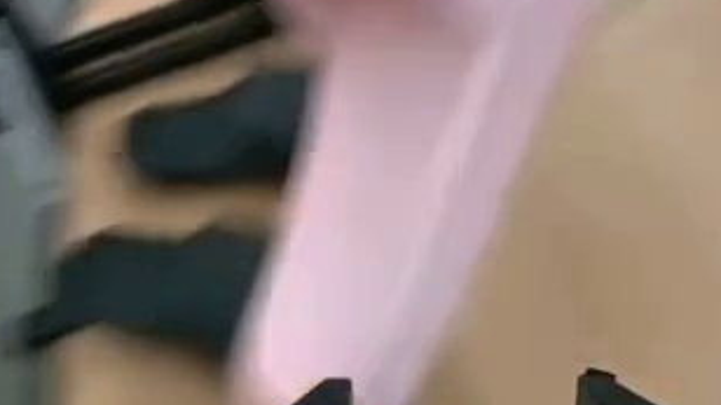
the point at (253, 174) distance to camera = 0.600m.
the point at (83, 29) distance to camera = 0.761m.
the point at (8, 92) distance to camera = 0.636m.
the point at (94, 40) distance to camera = 0.730m.
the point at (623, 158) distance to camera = 0.535m.
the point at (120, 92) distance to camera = 0.722m.
